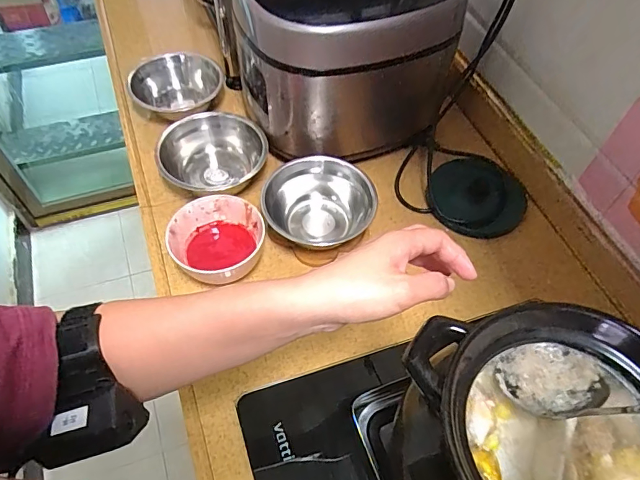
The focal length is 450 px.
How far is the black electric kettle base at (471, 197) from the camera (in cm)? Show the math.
Edges: (425, 197), (527, 197)
Physical size ≈ 14.8 cm
Apparent size = 527 - 425 = 102 px
Depth = focal length * physical size / apparent size = 450 * 14.8 / 102 = 65.3 cm
